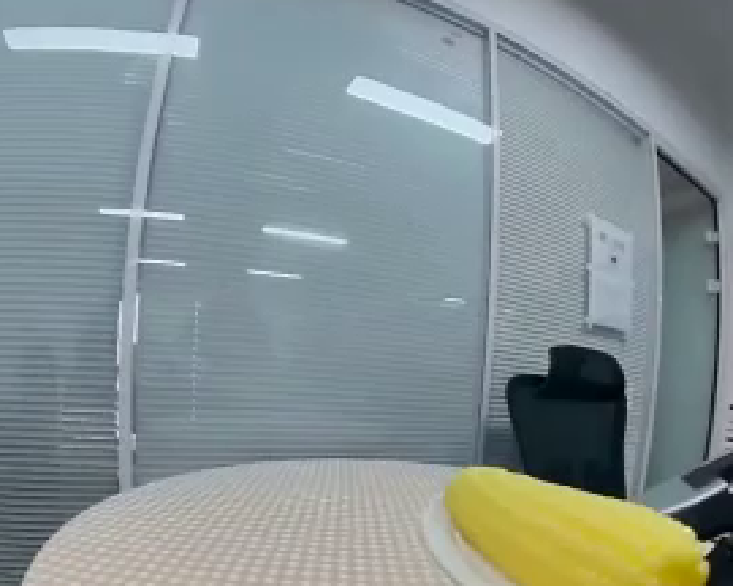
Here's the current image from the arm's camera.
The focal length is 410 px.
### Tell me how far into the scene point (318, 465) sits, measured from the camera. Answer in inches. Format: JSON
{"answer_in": 33.9}

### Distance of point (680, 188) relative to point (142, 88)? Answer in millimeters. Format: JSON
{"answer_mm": 2678}

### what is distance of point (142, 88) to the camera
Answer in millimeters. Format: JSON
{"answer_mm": 1036}

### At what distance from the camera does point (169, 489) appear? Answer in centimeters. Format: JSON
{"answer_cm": 58.9}

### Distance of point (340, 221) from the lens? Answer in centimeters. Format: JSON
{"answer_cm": 119.1}

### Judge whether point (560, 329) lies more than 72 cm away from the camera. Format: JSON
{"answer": true}

